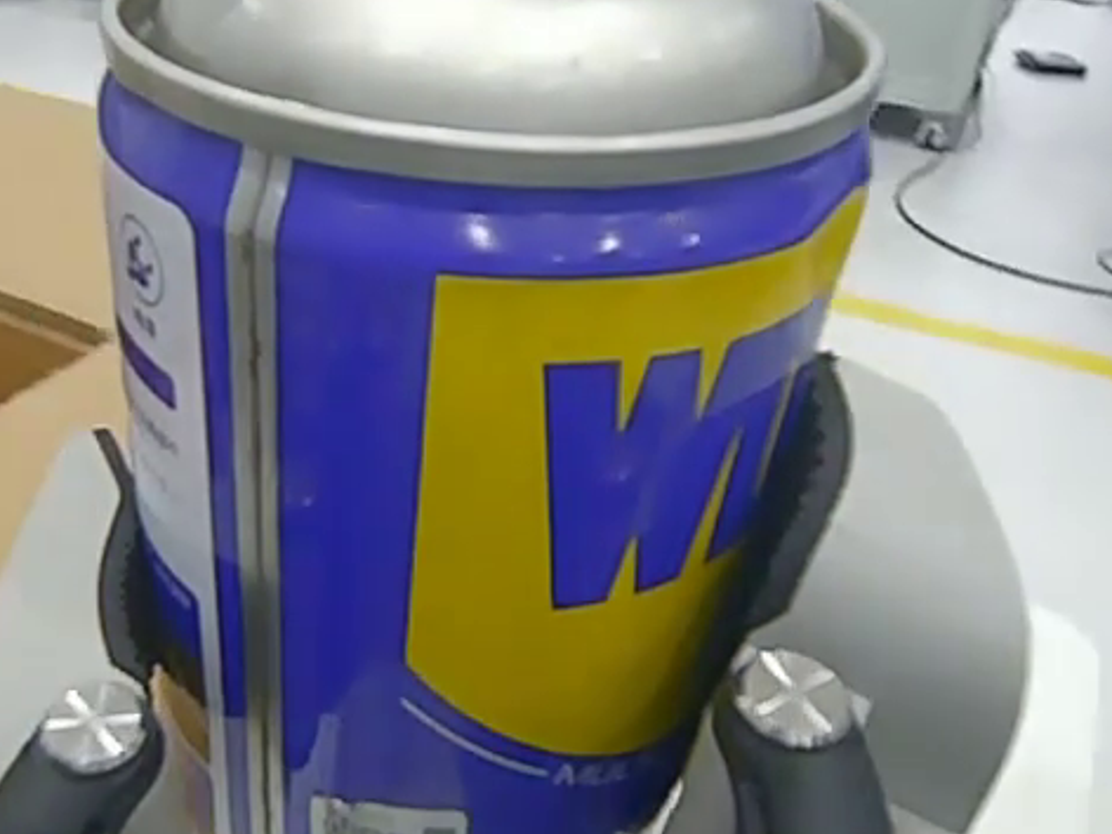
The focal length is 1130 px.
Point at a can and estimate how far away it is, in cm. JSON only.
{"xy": [484, 163], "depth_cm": 6.7}
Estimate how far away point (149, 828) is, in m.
0.09
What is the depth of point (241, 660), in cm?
9.4
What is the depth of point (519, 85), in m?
0.07
